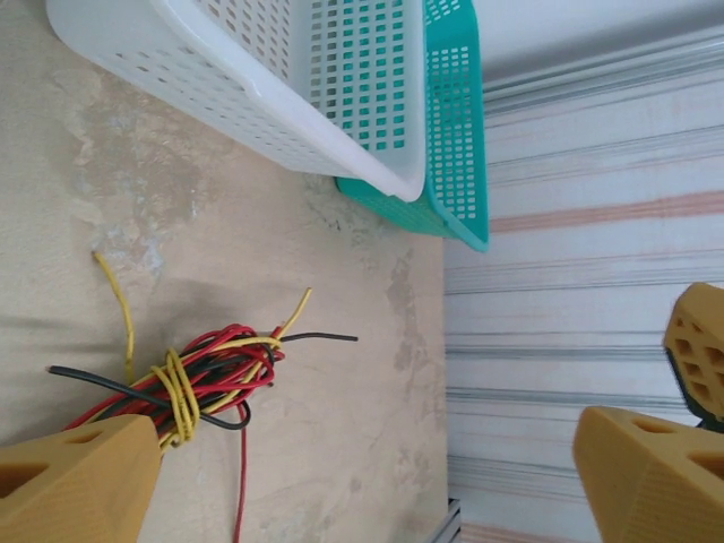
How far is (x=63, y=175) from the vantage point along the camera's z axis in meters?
0.20

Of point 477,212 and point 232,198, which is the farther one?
point 477,212

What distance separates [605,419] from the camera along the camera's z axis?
0.272ft

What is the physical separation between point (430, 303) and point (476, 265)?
170 mm

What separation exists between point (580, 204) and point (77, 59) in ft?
2.42

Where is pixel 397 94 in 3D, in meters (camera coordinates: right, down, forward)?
(0.032, -0.141, 0.355)

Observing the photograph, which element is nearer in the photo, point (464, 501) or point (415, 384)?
point (415, 384)

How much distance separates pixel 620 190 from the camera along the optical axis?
2.356 feet

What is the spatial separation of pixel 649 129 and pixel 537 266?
0.926ft

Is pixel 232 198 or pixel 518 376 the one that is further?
pixel 518 376

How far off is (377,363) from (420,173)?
238mm

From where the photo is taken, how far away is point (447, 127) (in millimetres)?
611

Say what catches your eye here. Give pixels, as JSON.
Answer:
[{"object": "yellow strand", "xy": [177, 390]}]

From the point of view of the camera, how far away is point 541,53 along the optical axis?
2.635 ft

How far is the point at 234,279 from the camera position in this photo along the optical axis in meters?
0.30

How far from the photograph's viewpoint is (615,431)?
0.260ft

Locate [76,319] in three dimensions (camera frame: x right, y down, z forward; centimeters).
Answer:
(-13.1, 2.4, 20.4)

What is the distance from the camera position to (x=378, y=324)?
1.652 ft
